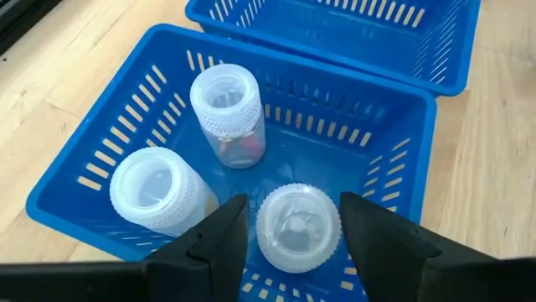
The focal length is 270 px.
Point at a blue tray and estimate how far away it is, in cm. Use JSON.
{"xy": [350, 120], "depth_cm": 15.6}
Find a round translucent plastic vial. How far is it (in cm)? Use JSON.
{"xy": [224, 91], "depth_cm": 12.6}
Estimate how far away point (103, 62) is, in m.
0.214
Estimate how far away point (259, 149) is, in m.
0.158
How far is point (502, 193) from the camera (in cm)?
16.2
